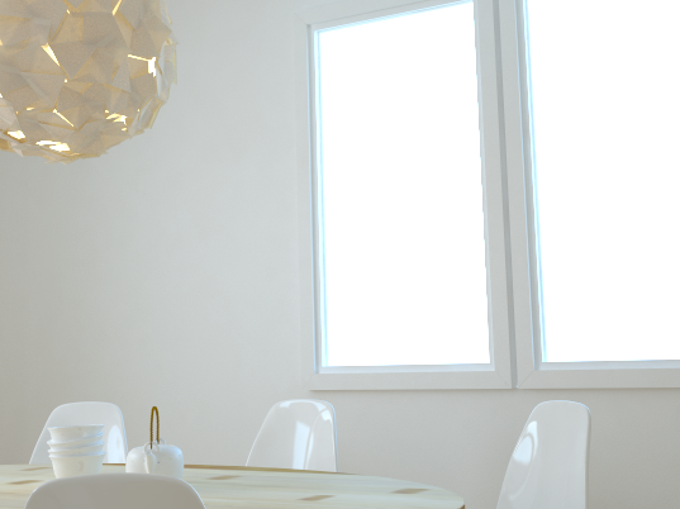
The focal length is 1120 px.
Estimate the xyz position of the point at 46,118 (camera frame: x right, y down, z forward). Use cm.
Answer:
(-74, -34, 283)

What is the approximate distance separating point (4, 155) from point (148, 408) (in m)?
1.59

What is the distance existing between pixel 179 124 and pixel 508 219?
1.71m

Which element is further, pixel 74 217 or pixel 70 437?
pixel 74 217

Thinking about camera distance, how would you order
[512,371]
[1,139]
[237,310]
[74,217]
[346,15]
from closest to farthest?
[1,139] < [512,371] < [346,15] < [237,310] < [74,217]

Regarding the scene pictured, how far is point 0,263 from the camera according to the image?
224 inches

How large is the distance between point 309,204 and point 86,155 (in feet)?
5.45

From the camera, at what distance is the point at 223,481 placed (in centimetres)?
307

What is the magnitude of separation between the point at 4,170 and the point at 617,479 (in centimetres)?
343

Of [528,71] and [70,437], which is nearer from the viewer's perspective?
[70,437]

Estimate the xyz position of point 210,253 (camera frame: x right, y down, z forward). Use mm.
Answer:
(-565, -6, 4945)

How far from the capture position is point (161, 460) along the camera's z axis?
289cm

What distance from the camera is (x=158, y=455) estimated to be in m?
2.89

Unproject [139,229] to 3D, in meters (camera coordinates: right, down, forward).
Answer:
(-0.92, -0.12, 5.18)

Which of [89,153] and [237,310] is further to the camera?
[237,310]

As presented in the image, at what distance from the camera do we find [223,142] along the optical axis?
4.94m

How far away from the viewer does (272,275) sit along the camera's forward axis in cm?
475

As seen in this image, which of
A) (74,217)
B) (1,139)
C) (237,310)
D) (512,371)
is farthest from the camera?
(74,217)

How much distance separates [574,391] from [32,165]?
3.00m

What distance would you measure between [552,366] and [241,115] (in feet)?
5.87

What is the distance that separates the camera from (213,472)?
329cm

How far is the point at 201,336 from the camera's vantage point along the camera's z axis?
4.94 m

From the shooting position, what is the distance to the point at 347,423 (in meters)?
4.51
